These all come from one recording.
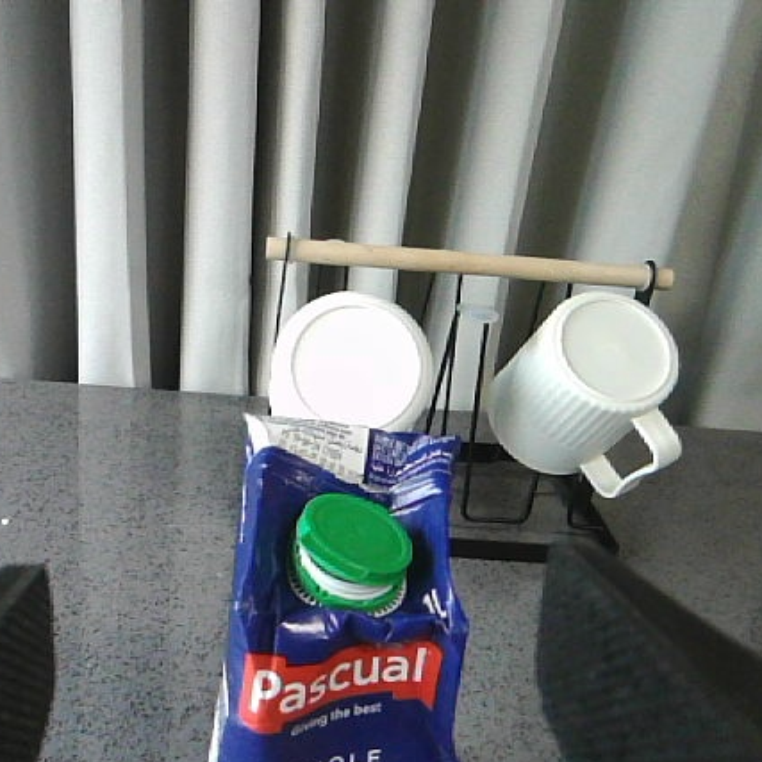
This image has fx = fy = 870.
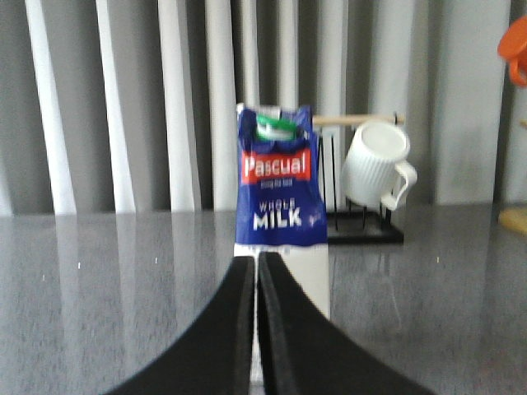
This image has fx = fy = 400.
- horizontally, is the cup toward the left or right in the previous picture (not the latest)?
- Right.
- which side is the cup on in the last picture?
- Right.
